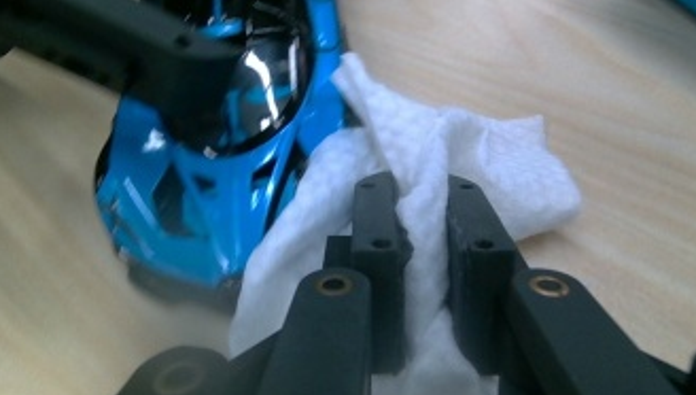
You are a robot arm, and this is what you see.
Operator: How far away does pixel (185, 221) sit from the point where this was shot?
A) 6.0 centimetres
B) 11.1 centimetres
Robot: B)
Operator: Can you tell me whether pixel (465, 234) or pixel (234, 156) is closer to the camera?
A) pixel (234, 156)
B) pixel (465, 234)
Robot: B)
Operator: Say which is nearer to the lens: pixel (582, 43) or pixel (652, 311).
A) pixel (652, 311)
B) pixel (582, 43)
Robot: A)
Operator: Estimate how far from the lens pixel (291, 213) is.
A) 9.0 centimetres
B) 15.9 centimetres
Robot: A)
